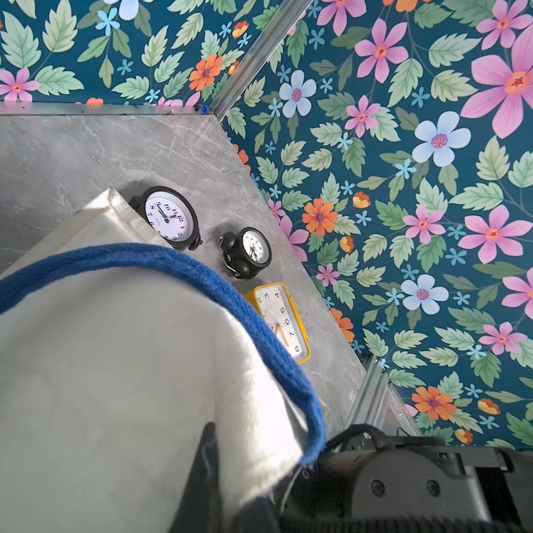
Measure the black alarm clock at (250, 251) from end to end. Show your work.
Actual size: about 9.5 cm
Opposite edges: (223, 260), (269, 245)
Apparent size = sqrt((269 - 223)^2 + (260 - 245)^2) = 48 px
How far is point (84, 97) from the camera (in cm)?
50.7
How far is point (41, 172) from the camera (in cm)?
41.0
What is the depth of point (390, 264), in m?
0.66
